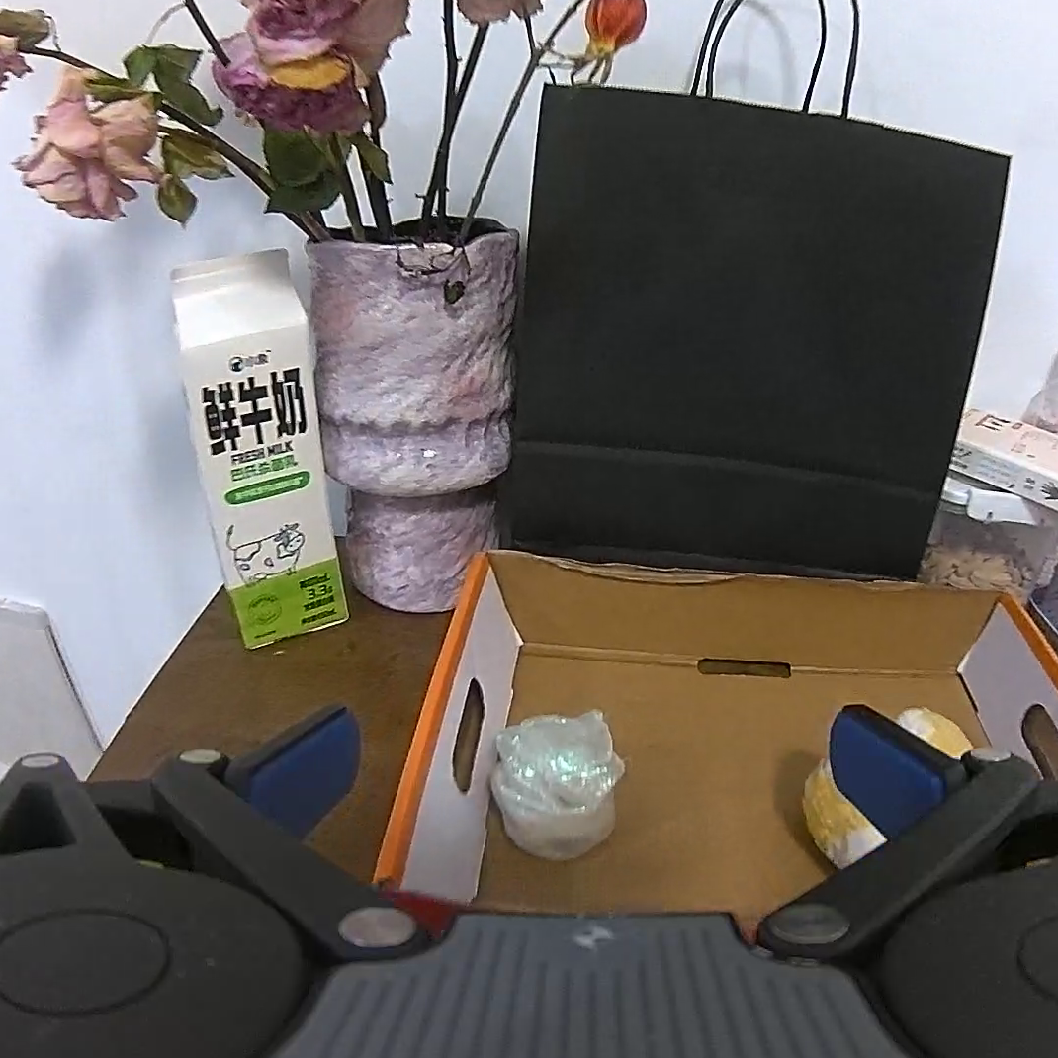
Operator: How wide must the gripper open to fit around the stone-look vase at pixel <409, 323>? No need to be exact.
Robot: 11 centimetres.
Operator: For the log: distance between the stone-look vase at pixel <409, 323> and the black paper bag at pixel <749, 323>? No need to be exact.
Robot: 18 centimetres.
